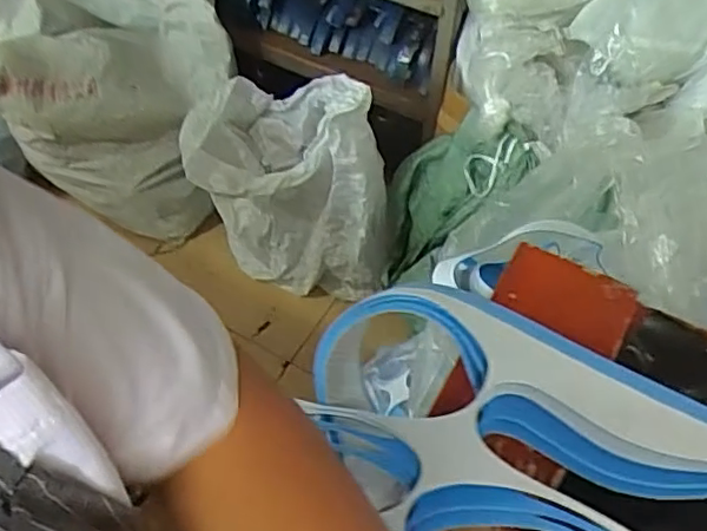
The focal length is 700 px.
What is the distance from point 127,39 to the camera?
4.820ft

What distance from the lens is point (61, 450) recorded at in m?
0.235

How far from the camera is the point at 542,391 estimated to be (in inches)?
19.60

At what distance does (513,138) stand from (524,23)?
0.195 m

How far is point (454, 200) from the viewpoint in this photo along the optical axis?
1347mm

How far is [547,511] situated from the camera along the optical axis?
44.7 centimetres

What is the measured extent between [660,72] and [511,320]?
0.963 metres

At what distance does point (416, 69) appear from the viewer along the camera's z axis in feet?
4.858

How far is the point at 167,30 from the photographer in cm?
142.5

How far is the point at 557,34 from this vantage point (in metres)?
1.199

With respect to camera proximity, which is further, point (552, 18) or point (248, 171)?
point (248, 171)

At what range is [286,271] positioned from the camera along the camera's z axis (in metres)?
1.636

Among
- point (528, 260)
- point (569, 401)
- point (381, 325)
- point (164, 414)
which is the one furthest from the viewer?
point (381, 325)

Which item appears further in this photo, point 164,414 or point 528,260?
point 528,260

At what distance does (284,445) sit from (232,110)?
1.219 m

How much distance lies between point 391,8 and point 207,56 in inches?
14.87

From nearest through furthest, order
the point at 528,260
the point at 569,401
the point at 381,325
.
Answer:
the point at 569,401
the point at 528,260
the point at 381,325

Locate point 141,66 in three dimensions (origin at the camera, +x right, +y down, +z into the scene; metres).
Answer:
(-0.443, -0.416, 1.471)

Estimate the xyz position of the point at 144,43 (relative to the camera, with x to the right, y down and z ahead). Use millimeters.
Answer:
(-432, -459, 1451)

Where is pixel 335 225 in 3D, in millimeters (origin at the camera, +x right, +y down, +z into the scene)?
(-40, -86, 1528)

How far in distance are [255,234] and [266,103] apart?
29.7cm

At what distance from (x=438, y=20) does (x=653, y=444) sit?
3.237ft

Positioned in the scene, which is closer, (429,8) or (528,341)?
(528,341)
